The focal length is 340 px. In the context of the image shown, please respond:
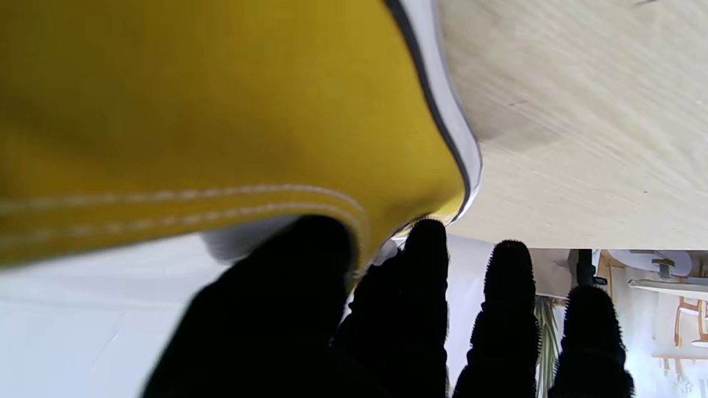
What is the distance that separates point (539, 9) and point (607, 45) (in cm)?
2.5

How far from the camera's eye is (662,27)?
0.084 meters

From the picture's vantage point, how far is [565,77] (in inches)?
4.34

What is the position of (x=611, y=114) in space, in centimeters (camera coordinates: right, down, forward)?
(9.7, -3.2, 12.4)

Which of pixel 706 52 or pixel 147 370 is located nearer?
pixel 706 52

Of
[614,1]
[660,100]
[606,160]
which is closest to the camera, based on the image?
[614,1]

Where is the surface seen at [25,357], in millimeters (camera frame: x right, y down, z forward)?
(-309, 149, 327)

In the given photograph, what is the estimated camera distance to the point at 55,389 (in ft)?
1.084

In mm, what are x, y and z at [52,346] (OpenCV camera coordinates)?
(-291, 143, 336)

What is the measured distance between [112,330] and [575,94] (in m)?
0.441

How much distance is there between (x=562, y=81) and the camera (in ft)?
0.369

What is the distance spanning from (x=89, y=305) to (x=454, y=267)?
0.478 meters

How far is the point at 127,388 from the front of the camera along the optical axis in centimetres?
35.3

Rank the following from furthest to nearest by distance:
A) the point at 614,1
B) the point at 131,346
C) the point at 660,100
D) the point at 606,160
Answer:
the point at 131,346 → the point at 606,160 → the point at 660,100 → the point at 614,1

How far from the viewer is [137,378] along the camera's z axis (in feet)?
1.174

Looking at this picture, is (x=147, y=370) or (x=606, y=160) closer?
(x=606, y=160)

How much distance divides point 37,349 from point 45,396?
0.045 m

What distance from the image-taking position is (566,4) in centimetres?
8.4

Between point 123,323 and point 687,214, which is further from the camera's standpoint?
point 123,323

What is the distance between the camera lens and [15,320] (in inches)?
12.98

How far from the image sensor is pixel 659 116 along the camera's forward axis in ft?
0.395

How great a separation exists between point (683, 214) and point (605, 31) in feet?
0.682

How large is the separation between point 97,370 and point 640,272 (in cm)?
156.7
